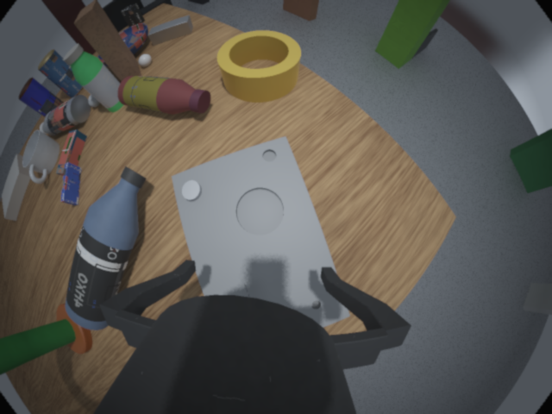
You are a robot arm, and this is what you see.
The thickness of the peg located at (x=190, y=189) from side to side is 2.1 centimetres.
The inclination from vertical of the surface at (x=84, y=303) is 59 deg.
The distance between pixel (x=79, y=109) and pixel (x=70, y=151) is 8.8 centimetres.
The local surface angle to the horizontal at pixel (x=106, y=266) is 58 deg.
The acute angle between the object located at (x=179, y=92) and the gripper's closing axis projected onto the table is 19 deg.
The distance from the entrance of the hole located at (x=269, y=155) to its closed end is 0.5 centimetres.
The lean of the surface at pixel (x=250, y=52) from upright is 0 deg.
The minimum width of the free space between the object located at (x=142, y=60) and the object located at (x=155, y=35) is 5.3 centimetres.
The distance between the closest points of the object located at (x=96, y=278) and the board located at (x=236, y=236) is 3.0 centimetres.
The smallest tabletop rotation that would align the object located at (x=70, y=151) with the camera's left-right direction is 85 deg.
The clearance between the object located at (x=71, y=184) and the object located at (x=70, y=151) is 0.8 centimetres.
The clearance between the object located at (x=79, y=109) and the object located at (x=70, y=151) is 1.9 centimetres.
